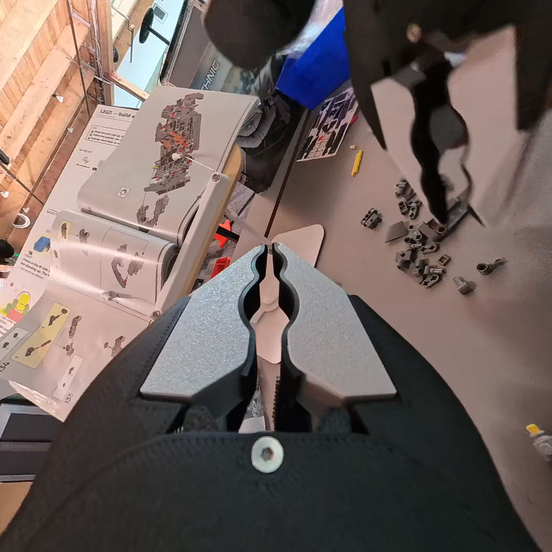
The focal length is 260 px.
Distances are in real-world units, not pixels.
- Euclidean the spot at pixel <192, 234>–the spot at pixel <75, 10>: 6768 mm
- extra depth of the spot at pixel <138, 213> over the spot at pixel <246, 304>: 249 mm
- the spot at pixel <195, 176> distance to camera: 360 mm
- range the spot at pixel <234, 282> to the spot at pixel <246, 304>: 11 mm
- the spot at pixel <448, 267> camera depth: 233 mm
- front-most of the spot at pixel <234, 282>, the spot at pixel <192, 234>: the spot at pixel <234, 282>
- depth of the spot at pixel <75, 10>: 4265 mm
- 3D distance between the spot at pixel <448, 267> and the spot at pixel <195, 176>: 320 mm
